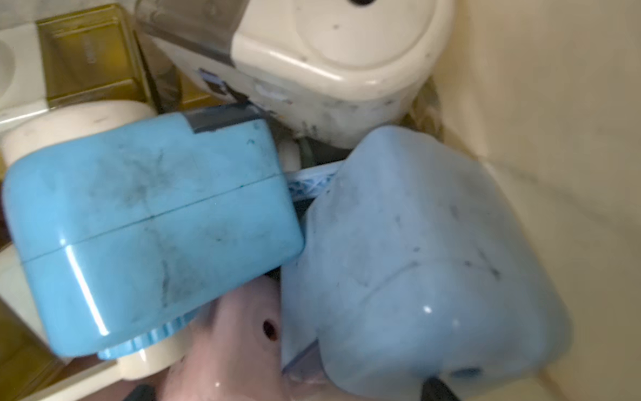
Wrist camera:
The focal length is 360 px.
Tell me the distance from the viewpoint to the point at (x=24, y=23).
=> 12.5 centimeters.
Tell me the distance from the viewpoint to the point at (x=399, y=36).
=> 9.7 centimeters.
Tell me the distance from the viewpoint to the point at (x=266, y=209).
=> 10.8 centimeters.
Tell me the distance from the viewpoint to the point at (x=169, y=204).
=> 9.4 centimeters.
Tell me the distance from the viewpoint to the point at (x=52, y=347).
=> 8.3 centimeters.
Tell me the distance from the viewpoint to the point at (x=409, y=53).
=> 9.6 centimeters.
